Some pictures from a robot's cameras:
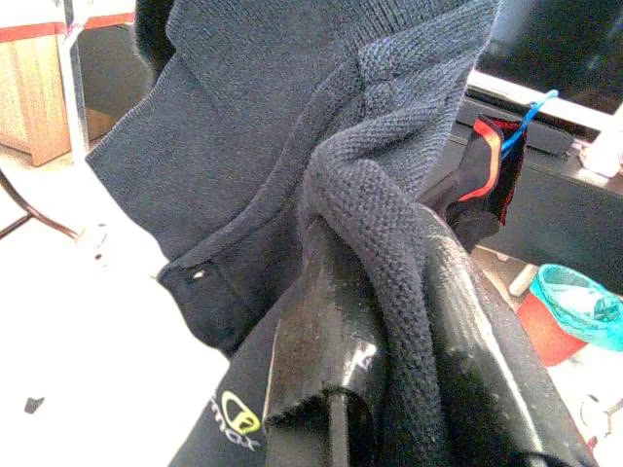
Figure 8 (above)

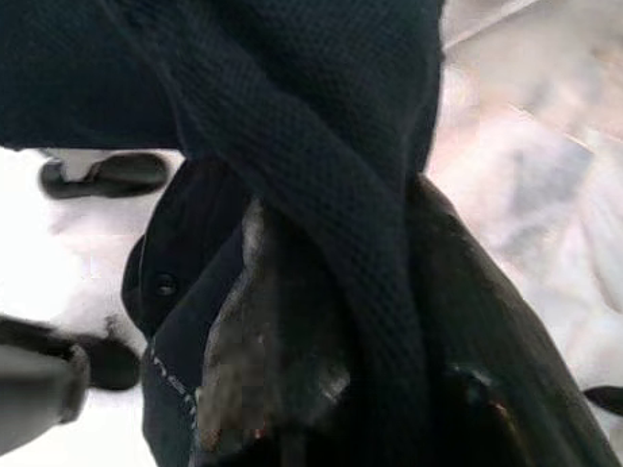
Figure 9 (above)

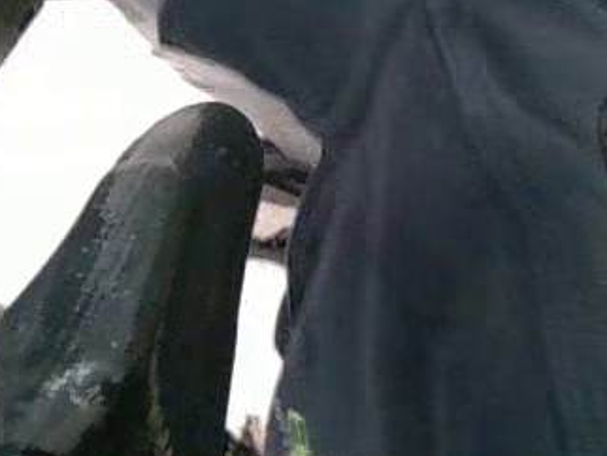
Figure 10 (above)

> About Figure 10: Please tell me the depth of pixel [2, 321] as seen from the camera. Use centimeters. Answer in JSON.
{"estimate_cm": 6.8}
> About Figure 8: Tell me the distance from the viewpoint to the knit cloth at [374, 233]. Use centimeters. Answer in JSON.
{"estimate_cm": 6.0}
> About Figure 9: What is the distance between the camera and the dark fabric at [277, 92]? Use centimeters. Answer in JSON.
{"estimate_cm": 5.9}
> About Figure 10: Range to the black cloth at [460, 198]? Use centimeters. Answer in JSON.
{"estimate_cm": 13.0}
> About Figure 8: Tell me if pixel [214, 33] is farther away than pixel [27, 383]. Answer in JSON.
{"estimate": false}
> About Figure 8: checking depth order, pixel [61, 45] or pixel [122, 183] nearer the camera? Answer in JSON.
{"estimate": "pixel [122, 183]"}
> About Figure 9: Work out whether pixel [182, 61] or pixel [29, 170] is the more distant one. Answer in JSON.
{"estimate": "pixel [29, 170]"}
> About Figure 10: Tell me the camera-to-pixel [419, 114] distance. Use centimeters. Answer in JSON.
{"estimate_cm": 13.9}
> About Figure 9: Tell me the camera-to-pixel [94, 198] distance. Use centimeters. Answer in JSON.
{"estimate_cm": 79.3}
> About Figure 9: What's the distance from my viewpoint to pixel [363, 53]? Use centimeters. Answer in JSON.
{"estimate_cm": 6.3}
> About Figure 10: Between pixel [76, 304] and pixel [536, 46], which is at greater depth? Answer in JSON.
{"estimate": "pixel [536, 46]"}
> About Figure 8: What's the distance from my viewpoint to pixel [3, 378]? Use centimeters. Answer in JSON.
{"estimate_cm": 82.3}
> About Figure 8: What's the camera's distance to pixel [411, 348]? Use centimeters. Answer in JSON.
{"estimate_cm": 5.5}
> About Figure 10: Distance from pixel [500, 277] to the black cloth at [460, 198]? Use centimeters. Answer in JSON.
{"estimate_cm": 1.7}
